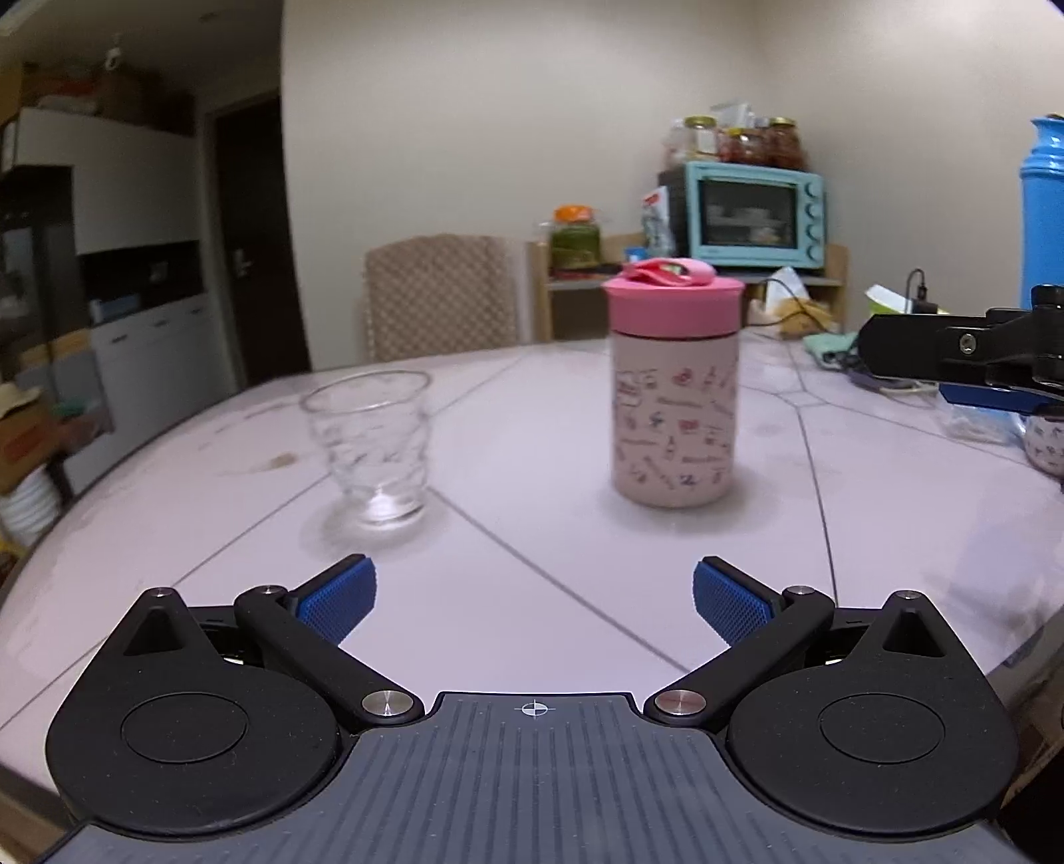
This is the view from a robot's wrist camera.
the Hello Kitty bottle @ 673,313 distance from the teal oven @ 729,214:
118.4 centimetres
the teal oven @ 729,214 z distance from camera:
120.4 centimetres
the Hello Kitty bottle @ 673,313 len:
15.4 centimetres
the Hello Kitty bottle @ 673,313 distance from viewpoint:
26.1 centimetres
